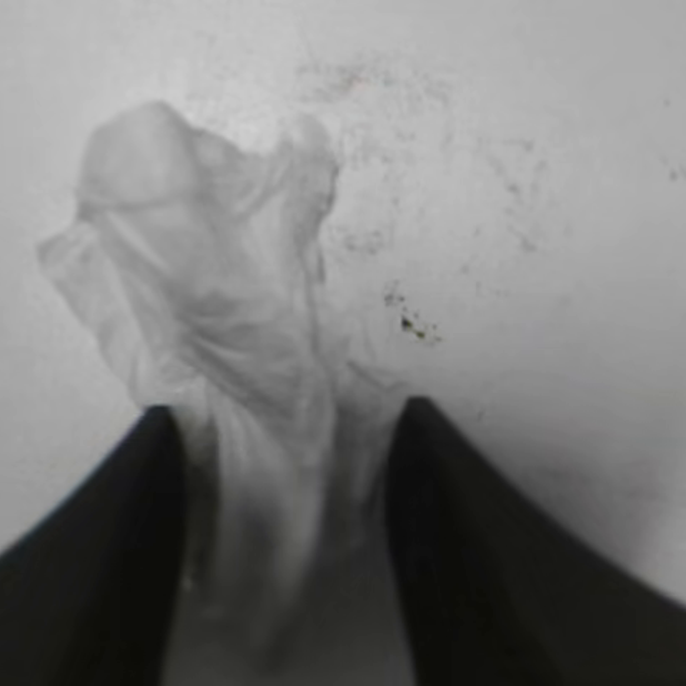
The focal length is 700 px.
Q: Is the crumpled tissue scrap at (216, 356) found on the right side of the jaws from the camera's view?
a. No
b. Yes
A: a. No
